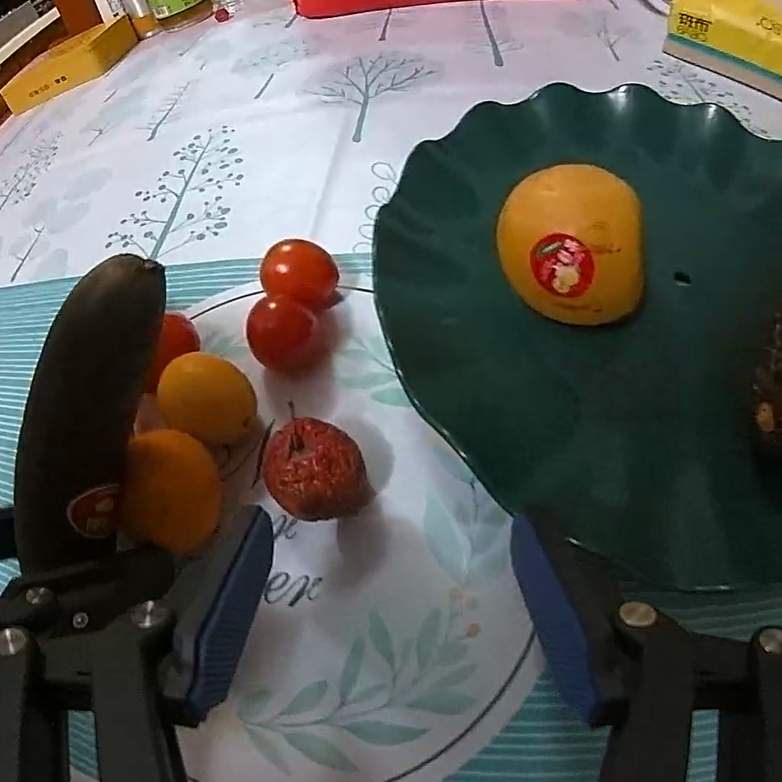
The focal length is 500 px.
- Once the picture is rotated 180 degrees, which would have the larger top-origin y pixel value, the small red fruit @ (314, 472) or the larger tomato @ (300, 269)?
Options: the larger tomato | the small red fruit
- the larger tomato
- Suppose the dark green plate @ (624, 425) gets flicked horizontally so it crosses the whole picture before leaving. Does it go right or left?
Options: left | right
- left
